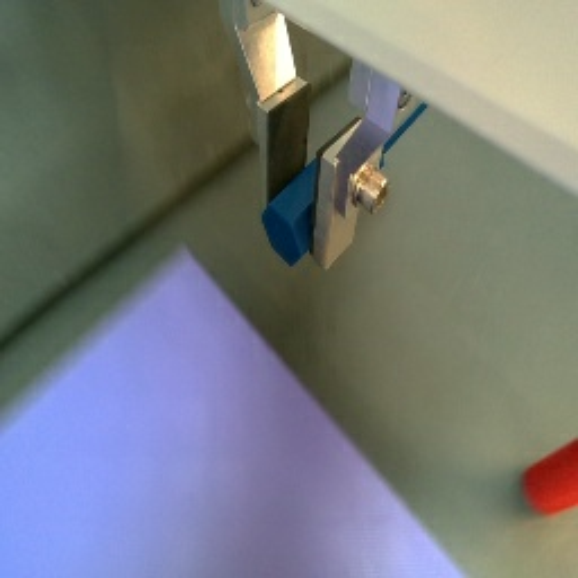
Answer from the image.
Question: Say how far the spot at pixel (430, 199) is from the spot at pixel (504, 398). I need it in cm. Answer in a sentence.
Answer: The distance from the spot at pixel (430, 199) to the spot at pixel (504, 398) is 9.9 cm.

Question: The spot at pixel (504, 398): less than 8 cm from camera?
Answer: No

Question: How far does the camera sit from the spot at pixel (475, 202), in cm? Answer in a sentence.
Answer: The spot at pixel (475, 202) is at a depth of 21.9 cm.

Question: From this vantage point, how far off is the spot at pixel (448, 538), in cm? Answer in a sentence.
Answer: Looking through the camera, the spot at pixel (448, 538) is about 13.9 cm away.

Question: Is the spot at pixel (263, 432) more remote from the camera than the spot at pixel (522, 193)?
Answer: No

